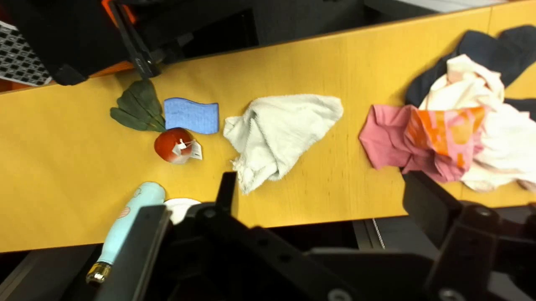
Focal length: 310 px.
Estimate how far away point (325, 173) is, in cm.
70.9
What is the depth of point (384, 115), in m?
0.620
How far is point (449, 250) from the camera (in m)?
0.088
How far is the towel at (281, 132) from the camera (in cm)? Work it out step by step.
Physical span ≈ 23.4 cm
Opposite edges: (238, 152), (341, 106)
Apparent span = √((341 - 238)² + (152 - 106)²) = 113 px
Distance = focal length · physical span / apparent span = 310 · 23.4 / 113 = 64.2 cm
